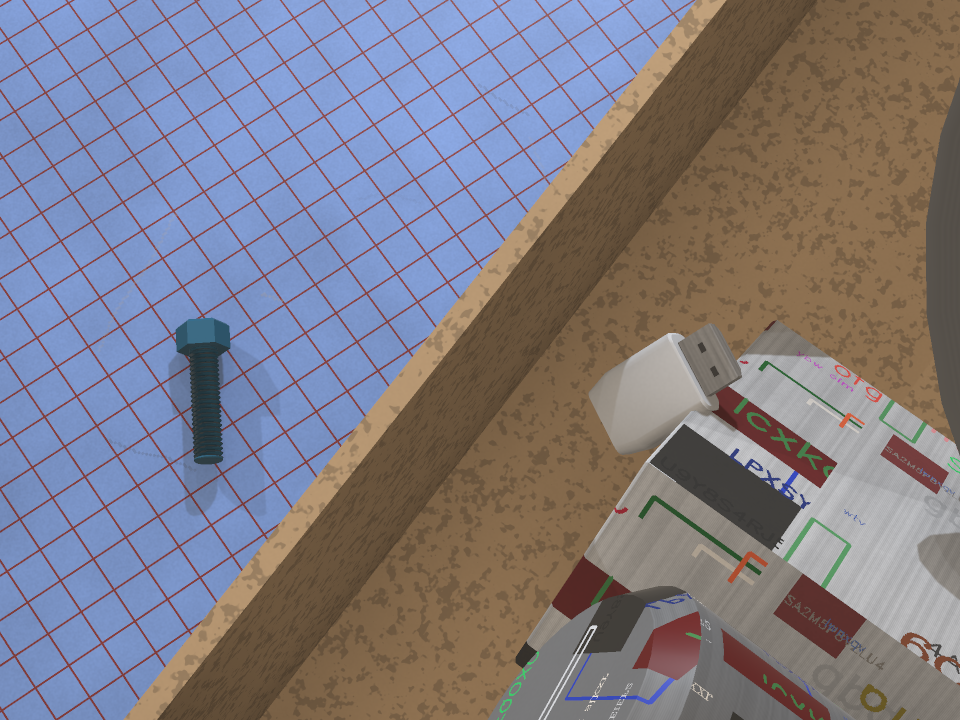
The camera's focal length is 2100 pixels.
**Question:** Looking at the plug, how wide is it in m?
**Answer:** ~0.018 m.

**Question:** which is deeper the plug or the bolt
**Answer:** The bolt.

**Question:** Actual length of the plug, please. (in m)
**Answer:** ~0.034 m.

